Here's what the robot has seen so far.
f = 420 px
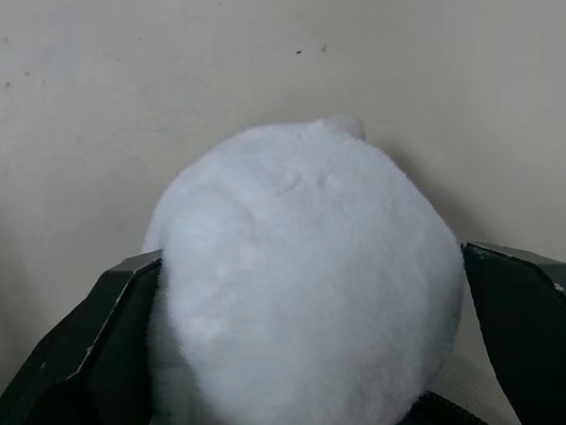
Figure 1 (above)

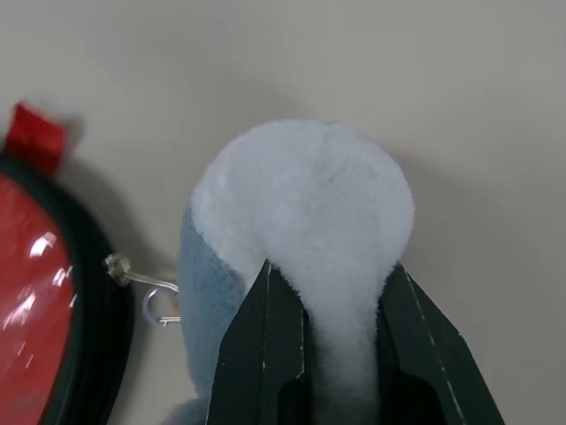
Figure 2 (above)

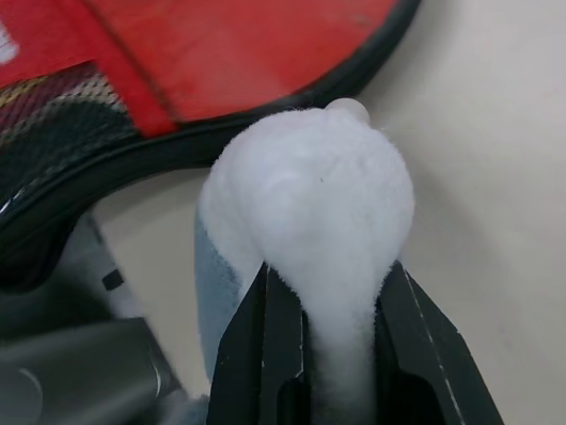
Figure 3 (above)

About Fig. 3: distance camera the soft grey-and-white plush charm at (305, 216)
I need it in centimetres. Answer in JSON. {"result_cm": 7.1}
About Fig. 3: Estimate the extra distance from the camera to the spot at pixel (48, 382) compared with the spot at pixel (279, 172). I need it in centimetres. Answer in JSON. {"result_cm": 23.9}
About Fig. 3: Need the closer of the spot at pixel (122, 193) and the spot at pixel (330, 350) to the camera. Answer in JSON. {"result": "spot at pixel (330, 350)"}
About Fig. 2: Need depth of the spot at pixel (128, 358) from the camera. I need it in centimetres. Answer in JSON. {"result_cm": 15.8}
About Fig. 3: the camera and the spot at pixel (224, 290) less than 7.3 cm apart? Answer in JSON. {"result": false}
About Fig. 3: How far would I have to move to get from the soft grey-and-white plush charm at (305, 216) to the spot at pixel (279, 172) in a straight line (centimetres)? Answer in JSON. {"result_cm": 1.0}
